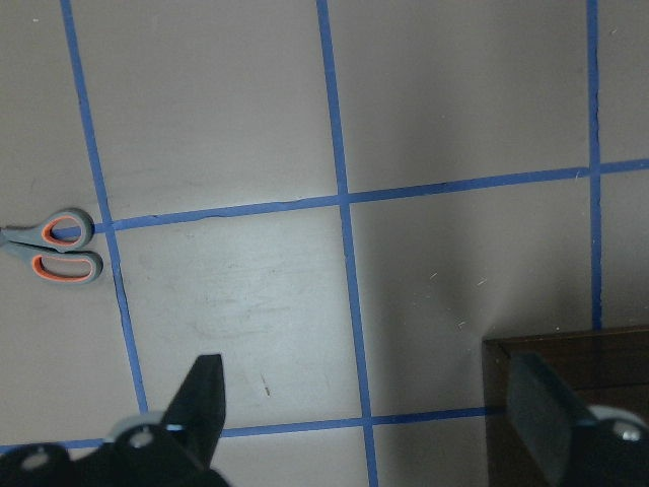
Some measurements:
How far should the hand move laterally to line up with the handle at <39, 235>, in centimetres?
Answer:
left: 30.9
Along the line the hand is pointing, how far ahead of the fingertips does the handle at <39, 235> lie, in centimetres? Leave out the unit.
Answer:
30.5
